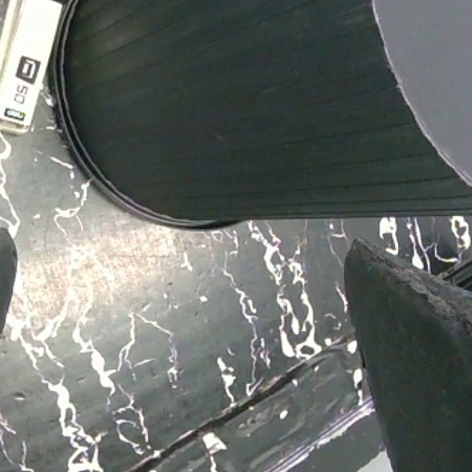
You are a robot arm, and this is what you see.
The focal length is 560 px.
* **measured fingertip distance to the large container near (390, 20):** 9.8 cm
